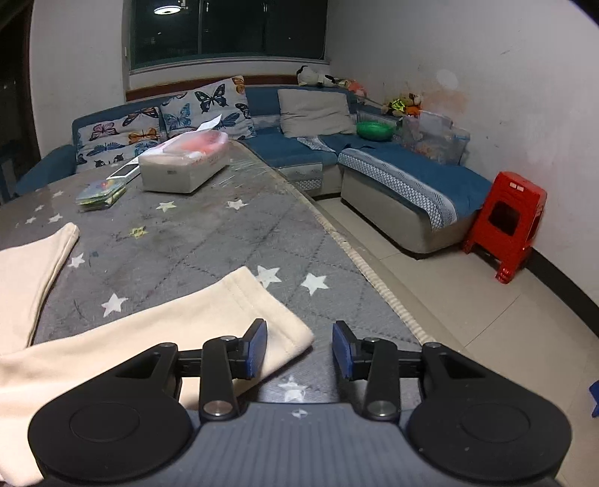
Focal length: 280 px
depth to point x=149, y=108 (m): 1.48
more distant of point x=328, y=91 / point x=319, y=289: point x=328, y=91
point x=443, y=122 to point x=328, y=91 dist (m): 0.98
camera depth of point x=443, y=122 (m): 1.48
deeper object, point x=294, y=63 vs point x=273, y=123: point x=294, y=63
